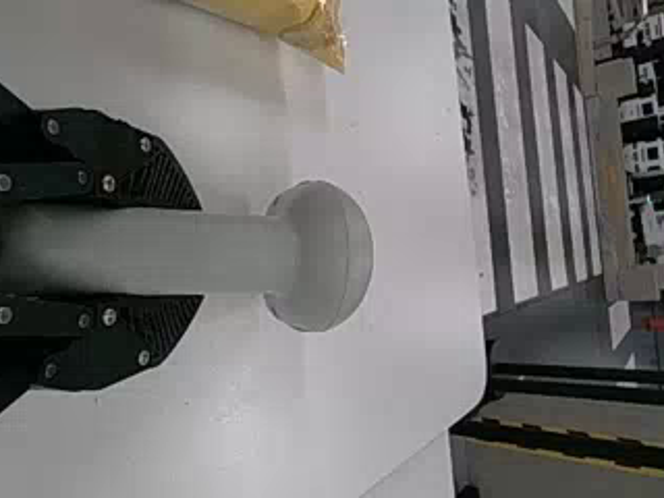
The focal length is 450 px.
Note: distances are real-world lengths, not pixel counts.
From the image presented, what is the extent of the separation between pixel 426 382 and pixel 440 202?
0.582ft

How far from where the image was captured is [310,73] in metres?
0.32

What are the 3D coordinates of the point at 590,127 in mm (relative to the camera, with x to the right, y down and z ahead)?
(3313, -1560, 5666)

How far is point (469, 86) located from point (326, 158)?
2556mm

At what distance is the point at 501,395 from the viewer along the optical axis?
2.41 m

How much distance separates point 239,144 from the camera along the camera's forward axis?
0.861ft

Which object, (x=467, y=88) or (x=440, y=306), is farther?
(x=467, y=88)

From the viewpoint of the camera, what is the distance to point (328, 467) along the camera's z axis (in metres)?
0.30

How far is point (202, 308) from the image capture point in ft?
0.78

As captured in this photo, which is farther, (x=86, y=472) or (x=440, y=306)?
(x=440, y=306)

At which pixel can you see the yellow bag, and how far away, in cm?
(310,23), 24.0 cm

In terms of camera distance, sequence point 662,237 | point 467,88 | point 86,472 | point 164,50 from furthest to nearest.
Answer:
point 662,237
point 467,88
point 164,50
point 86,472

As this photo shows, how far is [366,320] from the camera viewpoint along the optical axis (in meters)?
0.34

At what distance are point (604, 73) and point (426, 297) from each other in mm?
6514

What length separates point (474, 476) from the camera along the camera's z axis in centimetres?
209.8

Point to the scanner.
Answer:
(320,254)

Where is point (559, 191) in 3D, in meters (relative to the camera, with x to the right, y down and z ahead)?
(2.074, -0.522, 4.052)

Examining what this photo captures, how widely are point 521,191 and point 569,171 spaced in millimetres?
1720

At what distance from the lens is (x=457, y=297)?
0.46 meters
